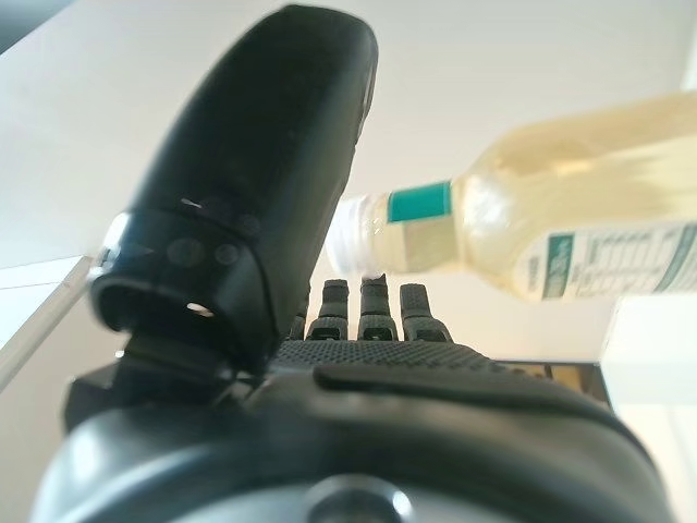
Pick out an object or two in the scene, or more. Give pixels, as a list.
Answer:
- bottle [567,234]

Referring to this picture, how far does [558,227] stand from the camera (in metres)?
0.093

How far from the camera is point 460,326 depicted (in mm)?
488

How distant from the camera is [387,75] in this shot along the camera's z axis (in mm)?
264
